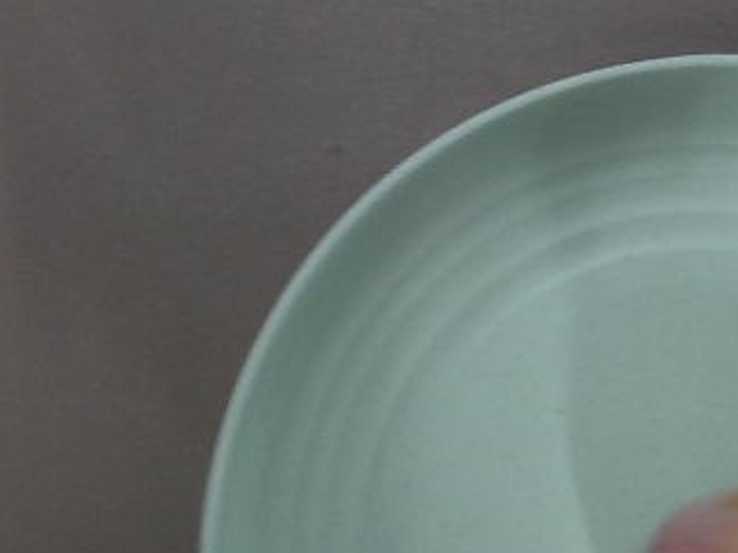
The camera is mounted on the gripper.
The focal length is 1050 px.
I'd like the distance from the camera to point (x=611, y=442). 244 mm
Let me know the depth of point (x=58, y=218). 257 mm
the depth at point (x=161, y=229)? 256 mm
